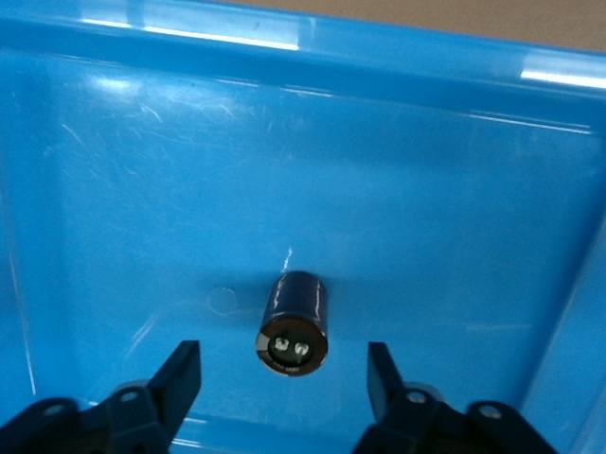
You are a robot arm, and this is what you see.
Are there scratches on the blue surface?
Yes, there are light scratch marks on the blue surface.
What's the camera depth reading for the spot at x=372, y=148? Give it in cm. Answer in JSON.
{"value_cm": 16.4}
Distance to the spot at x=581, y=243 exceeds distance to the capacitor at x=294, y=324 by how much? Give it in cm. Answer in JSON.
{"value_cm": 2.3}
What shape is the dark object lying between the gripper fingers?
It is a cylinder.
So how far away from us is the spot at x=198, y=173 in this picture? Give it in cm. Answer in JSON.
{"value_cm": 17.2}
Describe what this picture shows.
A dark cylindrical capacitor with two metal terminals lies in a scratched blue plastic tray, with two black gripper fingers at the bottom of the view.
Roughly how far is the spot at x=365, y=96 from the capacitor at x=294, y=324 in the actual scene? Give it in cm. Answer in JSON.
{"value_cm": 10.0}
